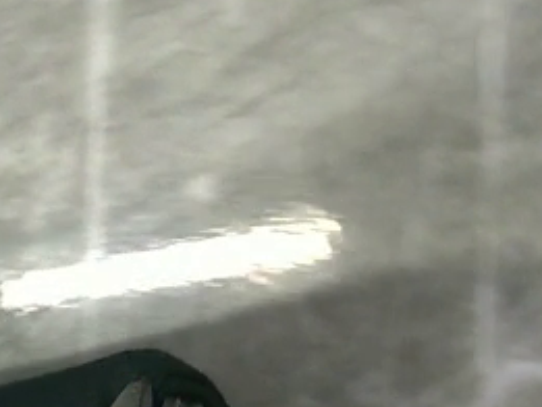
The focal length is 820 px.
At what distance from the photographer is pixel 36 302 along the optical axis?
255 mm

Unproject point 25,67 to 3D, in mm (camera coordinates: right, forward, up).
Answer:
(-76, 253, 42)

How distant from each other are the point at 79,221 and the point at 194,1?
0.240 ft

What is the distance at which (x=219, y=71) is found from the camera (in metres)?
0.23

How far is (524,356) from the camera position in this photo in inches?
8.24

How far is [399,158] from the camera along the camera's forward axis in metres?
0.22

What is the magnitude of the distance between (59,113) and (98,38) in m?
0.03

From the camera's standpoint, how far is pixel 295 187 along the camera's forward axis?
0.23 m

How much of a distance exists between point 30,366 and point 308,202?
0.352 ft

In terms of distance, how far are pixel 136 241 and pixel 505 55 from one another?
11.3cm

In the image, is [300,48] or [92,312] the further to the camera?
[92,312]

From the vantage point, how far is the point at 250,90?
23.0 centimetres

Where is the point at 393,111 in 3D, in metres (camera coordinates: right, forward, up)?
(0.031, 0.218, 0.023)

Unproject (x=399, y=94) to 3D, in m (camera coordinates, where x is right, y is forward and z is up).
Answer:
(0.032, 0.217, 0.027)

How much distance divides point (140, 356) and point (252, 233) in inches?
2.05

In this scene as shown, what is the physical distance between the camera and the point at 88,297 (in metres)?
0.25

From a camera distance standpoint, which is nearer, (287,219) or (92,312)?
(287,219)

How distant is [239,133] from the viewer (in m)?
0.23

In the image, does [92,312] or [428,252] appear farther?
[92,312]

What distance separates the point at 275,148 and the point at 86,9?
72 mm

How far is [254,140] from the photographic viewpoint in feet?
0.76
